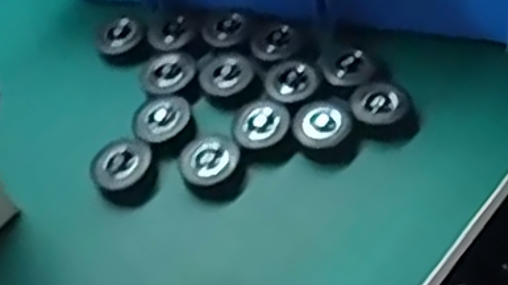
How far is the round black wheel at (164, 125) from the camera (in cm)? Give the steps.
Edge pixels: (132, 125), (196, 125)
Physical size ≈ 4.1 cm
Size in pixels = 196 - 132 = 64 px
Focal length ≈ 810 px
Distance from the camera = focal length × physical size / size in pixels = 810 × 4.1 / 64 = 51.9 cm
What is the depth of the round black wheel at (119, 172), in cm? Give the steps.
Edge pixels: (123, 138), (123, 206)
Physical size ≈ 4.2 cm
Size in pixels = 206 - 138 = 68 px
Distance from the camera = focal length × physical size / size in pixels = 810 × 4.2 / 68 = 50.0 cm
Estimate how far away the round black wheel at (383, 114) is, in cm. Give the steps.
Edge pixels: (349, 109), (414, 109)
Physical size ≈ 4.1 cm
Size in pixels = 414 - 349 = 65 px
Distance from the camera = focal length × physical size / size in pixels = 810 × 4.1 / 65 = 51.1 cm
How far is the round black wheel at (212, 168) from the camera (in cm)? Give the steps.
Edge pixels: (179, 169), (245, 169)
Physical size ≈ 4.0 cm
Size in pixels = 245 - 179 = 66 px
Distance from the camera = focal length × physical size / size in pixels = 810 × 4.0 / 66 = 49.1 cm
